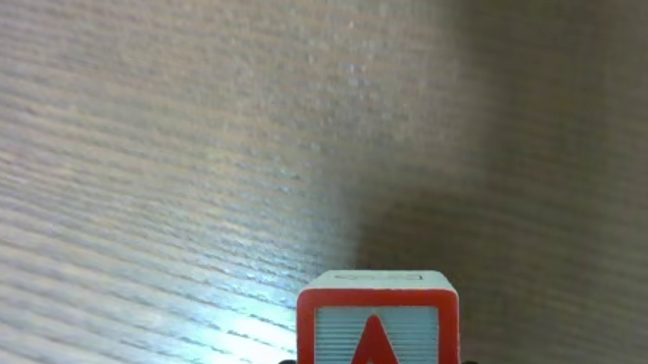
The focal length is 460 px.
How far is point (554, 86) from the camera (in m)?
0.133
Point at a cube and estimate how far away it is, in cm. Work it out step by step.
Location: (378, 316)
Edge pixels: (297, 360), (458, 360)
Span in pixels = 458 - 297 = 161 px
Actual span ≈ 2.9 cm
Depth = focal length * actual span / span in pixels = 460 * 2.9 / 161 = 8.3 cm
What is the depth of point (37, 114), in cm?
13.8
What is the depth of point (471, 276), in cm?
13.3
